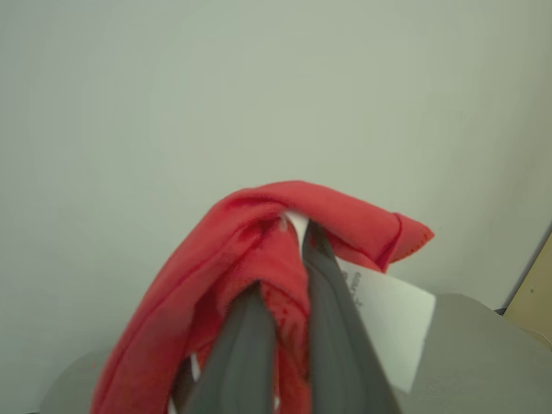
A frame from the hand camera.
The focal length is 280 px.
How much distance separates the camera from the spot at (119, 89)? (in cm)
38.2
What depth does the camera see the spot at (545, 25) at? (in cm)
53.8
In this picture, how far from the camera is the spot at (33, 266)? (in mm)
450
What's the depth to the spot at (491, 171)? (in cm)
67.4
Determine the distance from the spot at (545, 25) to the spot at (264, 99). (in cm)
60.7
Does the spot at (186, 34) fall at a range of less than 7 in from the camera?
no
